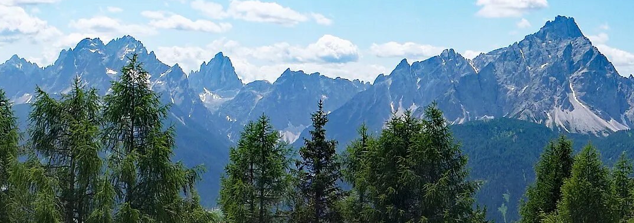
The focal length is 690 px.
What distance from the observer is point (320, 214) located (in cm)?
2771

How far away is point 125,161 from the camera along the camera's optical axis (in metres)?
18.6

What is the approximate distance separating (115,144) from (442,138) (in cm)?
1351

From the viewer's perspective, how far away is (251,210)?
1057 inches

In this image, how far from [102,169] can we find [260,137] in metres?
8.96

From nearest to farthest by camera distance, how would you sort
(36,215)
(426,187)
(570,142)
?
(36,215), (426,187), (570,142)

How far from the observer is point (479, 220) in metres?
28.1

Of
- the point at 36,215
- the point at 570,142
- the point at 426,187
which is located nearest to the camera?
the point at 36,215

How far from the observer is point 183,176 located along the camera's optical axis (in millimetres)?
19658

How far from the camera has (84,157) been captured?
18.3 meters

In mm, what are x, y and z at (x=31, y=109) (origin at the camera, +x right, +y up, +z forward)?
(-8856, 66, 20871)

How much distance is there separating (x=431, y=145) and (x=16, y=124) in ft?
51.5

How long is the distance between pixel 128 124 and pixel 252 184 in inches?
323

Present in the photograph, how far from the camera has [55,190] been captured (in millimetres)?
18820

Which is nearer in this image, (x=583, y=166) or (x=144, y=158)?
(x=144, y=158)

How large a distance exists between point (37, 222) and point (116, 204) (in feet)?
7.11

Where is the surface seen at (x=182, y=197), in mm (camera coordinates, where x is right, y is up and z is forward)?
(-4159, -2674, 21184)

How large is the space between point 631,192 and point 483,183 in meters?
7.99

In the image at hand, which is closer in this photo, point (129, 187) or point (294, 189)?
point (129, 187)

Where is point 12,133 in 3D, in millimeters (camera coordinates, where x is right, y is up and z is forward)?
(-10662, -770, 23454)

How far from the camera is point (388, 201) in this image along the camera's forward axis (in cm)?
2798

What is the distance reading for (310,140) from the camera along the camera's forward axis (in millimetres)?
28417

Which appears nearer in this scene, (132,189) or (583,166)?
(132,189)
